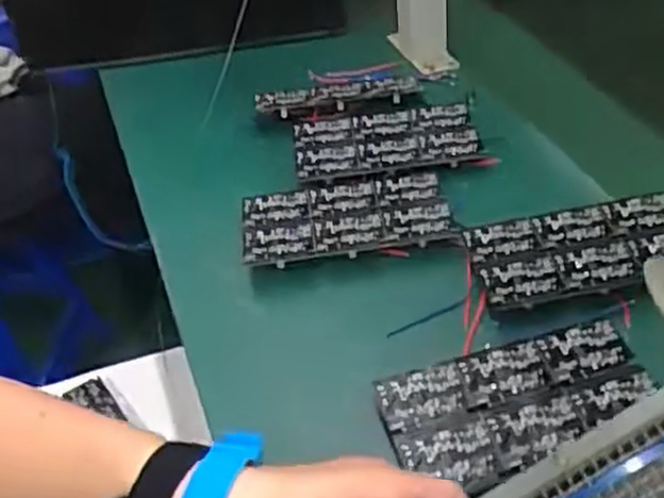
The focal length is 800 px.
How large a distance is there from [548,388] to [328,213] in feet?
0.734

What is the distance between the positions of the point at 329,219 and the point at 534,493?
11.72 inches

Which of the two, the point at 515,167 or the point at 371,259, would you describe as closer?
the point at 371,259

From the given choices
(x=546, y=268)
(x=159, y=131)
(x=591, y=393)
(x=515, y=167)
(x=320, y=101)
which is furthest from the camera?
(x=159, y=131)

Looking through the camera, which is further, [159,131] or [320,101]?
[159,131]

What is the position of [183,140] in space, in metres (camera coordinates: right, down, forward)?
(-0.160, -0.116, 0.891)

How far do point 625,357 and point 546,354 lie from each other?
4.6 cm

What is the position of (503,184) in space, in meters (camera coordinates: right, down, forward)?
(0.136, -0.050, 0.629)

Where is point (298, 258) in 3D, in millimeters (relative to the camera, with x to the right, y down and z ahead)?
(-23, 7, 569)

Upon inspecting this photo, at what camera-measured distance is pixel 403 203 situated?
60.4 cm

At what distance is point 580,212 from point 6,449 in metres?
0.400

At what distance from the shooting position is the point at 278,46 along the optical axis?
34.24 inches

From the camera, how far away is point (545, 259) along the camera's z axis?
537 mm

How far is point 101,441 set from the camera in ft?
1.262

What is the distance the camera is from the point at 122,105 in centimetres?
90.4

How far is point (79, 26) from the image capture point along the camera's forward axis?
0.944 m

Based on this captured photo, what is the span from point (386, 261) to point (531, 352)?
5.51 inches

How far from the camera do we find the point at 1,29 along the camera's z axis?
1176 millimetres

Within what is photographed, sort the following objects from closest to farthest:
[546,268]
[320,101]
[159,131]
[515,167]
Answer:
[546,268], [515,167], [320,101], [159,131]

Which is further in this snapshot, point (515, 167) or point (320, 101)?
point (320, 101)

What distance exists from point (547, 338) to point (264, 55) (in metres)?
0.503

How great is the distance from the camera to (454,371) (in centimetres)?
47.5

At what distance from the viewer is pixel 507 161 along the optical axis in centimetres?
64.9
